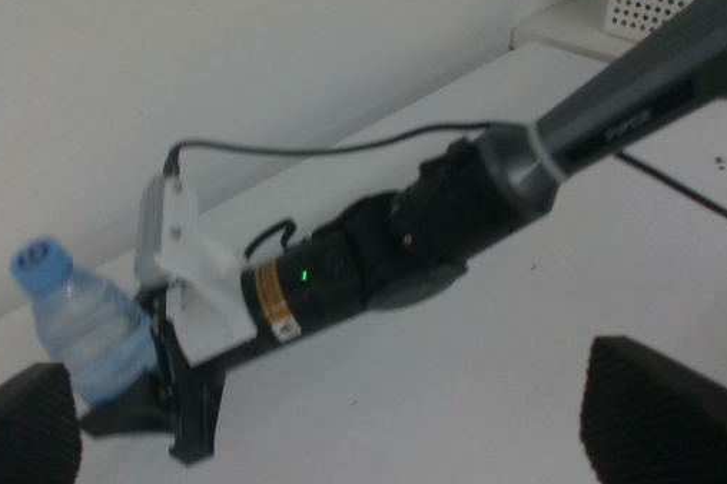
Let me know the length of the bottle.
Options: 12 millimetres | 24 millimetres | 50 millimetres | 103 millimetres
103 millimetres
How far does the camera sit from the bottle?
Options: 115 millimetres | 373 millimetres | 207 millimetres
373 millimetres
